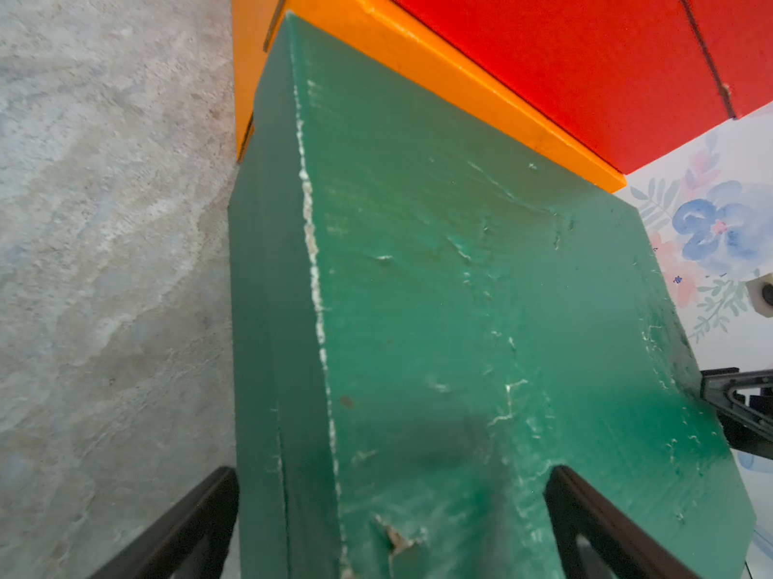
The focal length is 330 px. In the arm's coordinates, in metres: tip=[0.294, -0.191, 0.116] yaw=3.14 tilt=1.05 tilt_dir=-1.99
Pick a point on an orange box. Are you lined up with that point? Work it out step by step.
Orange box: pixel (371, 25)
Spot straight below the gripper: (396, 479)
Offset right in the picture ≈ -0.024 m
Offset up in the picture ≈ 0.167 m
Picture right, in the arm's axes = (cos(yaw), sin(yaw)) = (cos(3.14), sin(3.14)) = (-1.000, 0.002)
Picture up, in the arm's axes = (-sin(yaw), cos(yaw)) = (-0.002, -1.000)
Move = offset right × picture right + offset up × picture up = -0.024 × (-1.000, 0.002) + 0.167 × (-0.002, -1.000) = (0.024, -0.167) m
Goal = tip + move = (0.294, -0.191) + (0.024, -0.167) = (0.318, -0.358) m
Length of the move = √(0.024² + (-0.167)²) = 0.169 m
Lined up (within 0.02 m)? 0.169 ≥ 0.02, so no
